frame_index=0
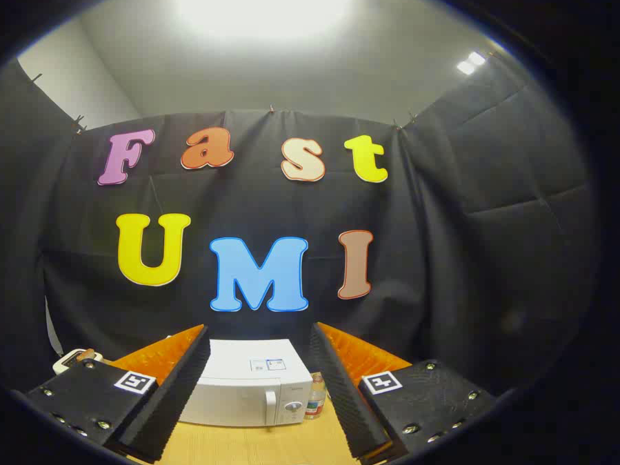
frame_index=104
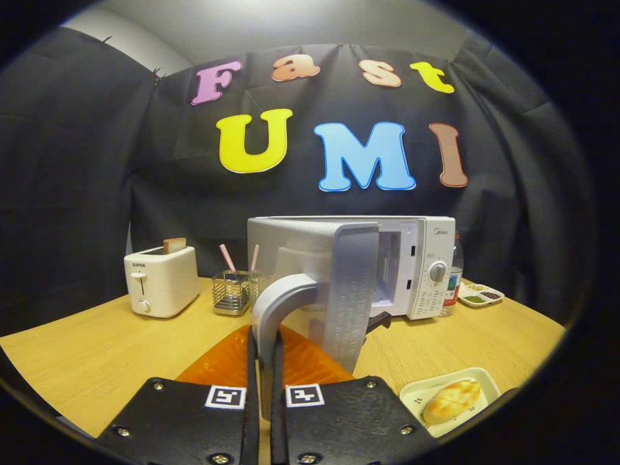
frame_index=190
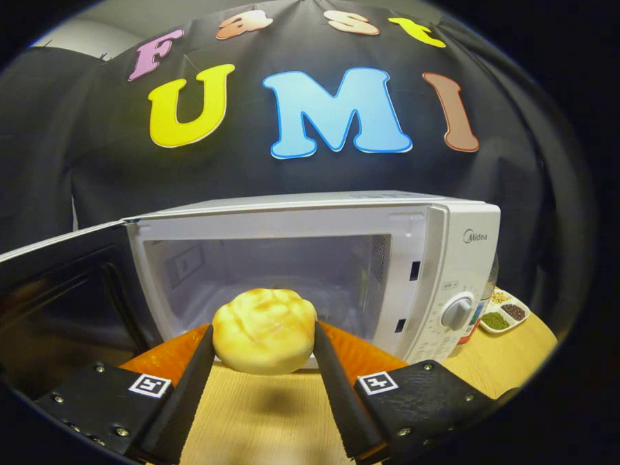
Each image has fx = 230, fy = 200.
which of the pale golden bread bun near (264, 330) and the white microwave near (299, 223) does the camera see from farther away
the white microwave
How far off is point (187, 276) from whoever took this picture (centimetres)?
29.9cm
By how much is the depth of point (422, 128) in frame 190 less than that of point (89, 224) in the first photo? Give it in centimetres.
11.5cm
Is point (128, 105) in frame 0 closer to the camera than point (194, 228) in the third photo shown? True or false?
false
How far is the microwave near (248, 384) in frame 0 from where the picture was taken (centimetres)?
36.8cm
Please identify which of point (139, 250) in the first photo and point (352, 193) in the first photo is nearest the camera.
point (139, 250) in the first photo
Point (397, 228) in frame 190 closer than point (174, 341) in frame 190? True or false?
false
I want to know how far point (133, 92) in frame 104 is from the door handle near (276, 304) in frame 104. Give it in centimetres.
128.4cm
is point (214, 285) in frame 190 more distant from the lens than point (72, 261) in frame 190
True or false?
true
